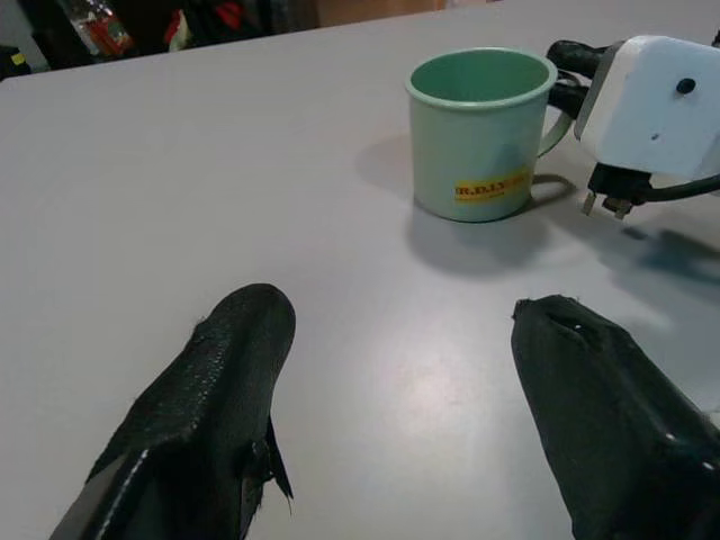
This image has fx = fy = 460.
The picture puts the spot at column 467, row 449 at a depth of 19.2 cm.
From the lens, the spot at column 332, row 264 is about 28.2 cm away.
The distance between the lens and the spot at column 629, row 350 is 7.0 cm.
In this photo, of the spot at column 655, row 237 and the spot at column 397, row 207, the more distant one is the spot at column 397, row 207.
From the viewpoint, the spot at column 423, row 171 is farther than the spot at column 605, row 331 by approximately 21.3 cm.
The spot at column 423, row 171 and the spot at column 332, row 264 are 8.1 cm apart.
